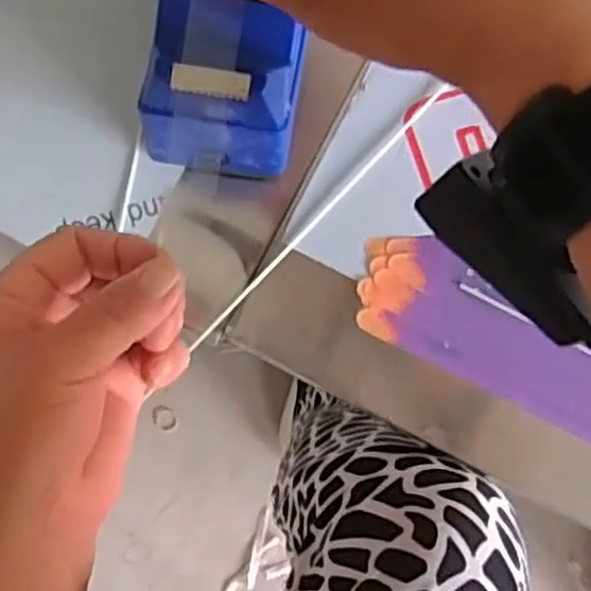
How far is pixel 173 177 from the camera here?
0.385 metres

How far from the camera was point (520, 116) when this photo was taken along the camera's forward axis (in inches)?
8.31

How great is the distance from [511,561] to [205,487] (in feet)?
1.689

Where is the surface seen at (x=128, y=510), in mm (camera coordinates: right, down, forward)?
(-183, 234, 793)

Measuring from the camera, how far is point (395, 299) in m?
0.385

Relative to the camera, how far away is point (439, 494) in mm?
352

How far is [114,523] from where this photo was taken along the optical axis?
78.5 cm

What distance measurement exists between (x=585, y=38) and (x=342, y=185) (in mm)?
195

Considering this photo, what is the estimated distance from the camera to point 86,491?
249 millimetres

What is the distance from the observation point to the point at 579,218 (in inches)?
8.15

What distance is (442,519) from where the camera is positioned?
34.4 cm

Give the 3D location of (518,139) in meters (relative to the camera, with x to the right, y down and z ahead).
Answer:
(0.061, -0.043, 0.212)

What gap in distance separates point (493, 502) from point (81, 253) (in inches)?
8.99

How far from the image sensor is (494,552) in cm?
34.7

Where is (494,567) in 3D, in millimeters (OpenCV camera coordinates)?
(88, 122, 344)

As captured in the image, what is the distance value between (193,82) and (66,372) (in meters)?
0.129
